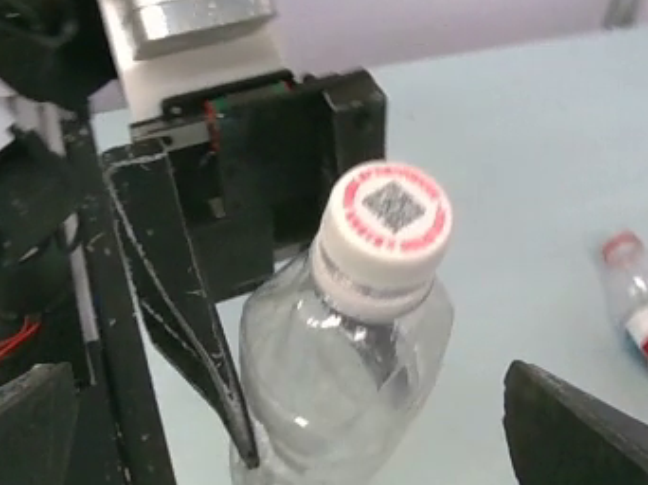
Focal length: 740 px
Of the two, the point at (x=175, y=307) and the point at (x=40, y=419), the one nearest the camera is the point at (x=40, y=419).
In camera coordinates, the point at (x=569, y=120) has a depth of 80.7 centimeters.
The camera's distance to the point at (x=93, y=313) comes out to 59.5 centimeters.
From the lens, the point at (x=470, y=364) is about 56.8 centimeters away.
